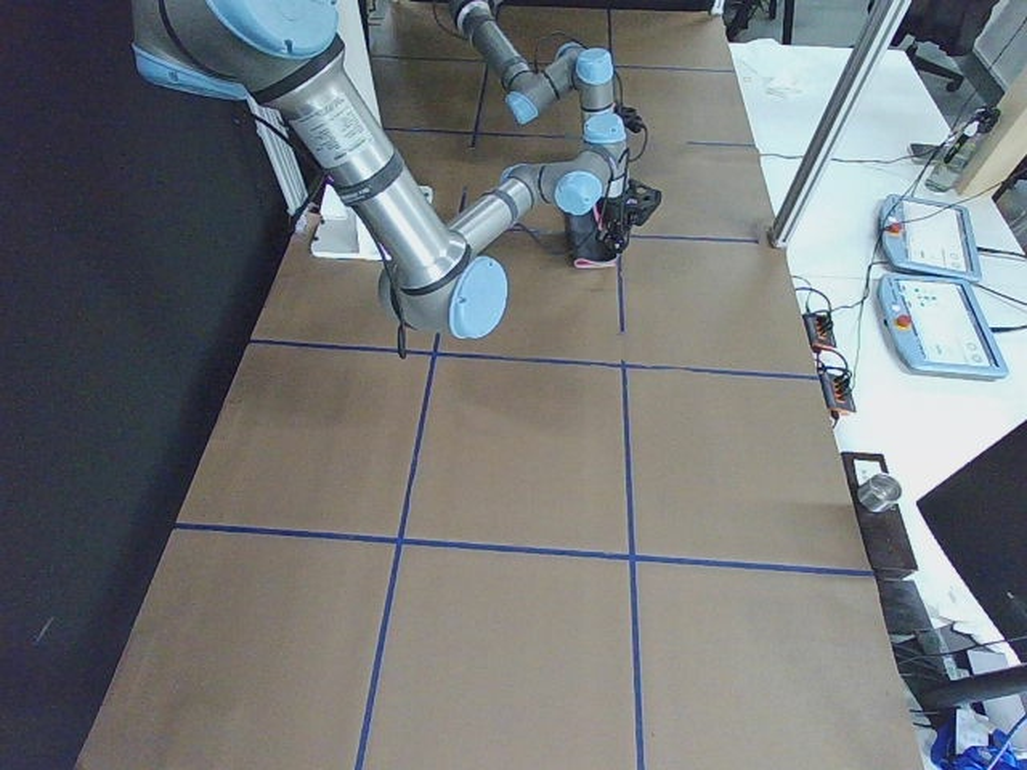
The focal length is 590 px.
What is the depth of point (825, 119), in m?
1.195
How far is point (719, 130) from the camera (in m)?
1.732
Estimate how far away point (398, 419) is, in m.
1.165
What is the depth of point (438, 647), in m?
0.928
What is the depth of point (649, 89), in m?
1.866
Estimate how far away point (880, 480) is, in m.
1.100
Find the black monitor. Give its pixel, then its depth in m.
(978, 515), 0.880 m
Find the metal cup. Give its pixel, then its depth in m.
(875, 494), 1.082 m
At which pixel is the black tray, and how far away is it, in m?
(884, 533), 1.071 m
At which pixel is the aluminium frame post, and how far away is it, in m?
(881, 31), 1.016 m
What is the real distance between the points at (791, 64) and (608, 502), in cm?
192.6
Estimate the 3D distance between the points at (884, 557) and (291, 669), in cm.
101.4
